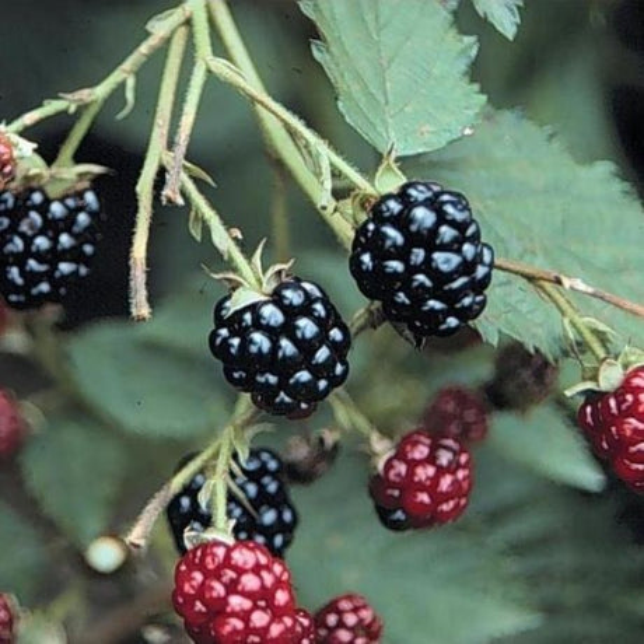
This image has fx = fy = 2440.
teleop here, will the green leaf @ column 149, row 380 fit between the pads at 0.4 inches open? Answer yes or no.
Answer: no
From the hairy stem @ column 150, row 175, how far is the green leaf @ column 149, row 380? Give it in inches.
Answer: 4.1
How far does the hairy stem @ column 150, row 175 lie from the point of view of this shot? Give it in inches.
Answer: 13.0
Check the length of the hairy stem @ column 150, row 175. Give it in inches.
Answer: 1.6
